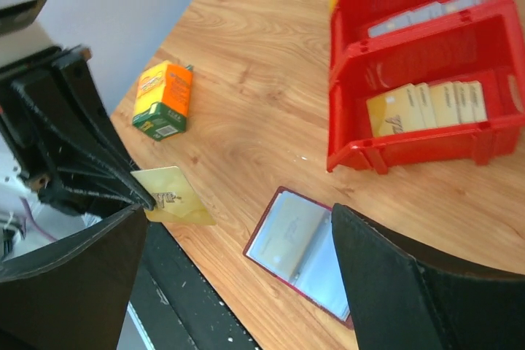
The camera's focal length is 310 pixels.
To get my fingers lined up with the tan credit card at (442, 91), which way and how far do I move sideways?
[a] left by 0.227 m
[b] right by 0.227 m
[b] right by 0.227 m
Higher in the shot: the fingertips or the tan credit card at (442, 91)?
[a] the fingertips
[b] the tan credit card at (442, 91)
[b] the tan credit card at (442, 91)
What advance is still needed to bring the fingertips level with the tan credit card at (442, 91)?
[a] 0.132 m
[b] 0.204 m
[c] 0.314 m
[b] 0.204 m
